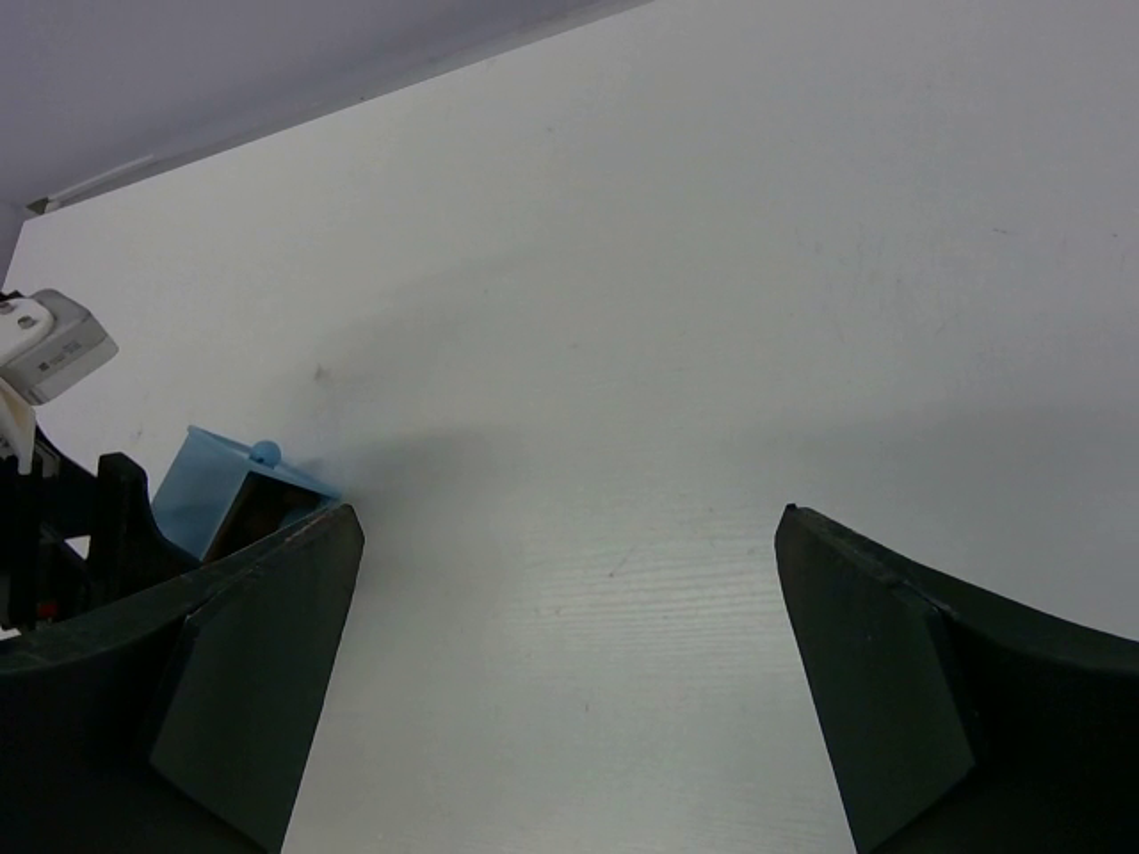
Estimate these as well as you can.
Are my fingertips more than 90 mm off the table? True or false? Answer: True.
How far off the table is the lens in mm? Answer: The camera is at 355 mm.
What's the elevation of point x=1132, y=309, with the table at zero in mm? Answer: Its height is 0 mm.
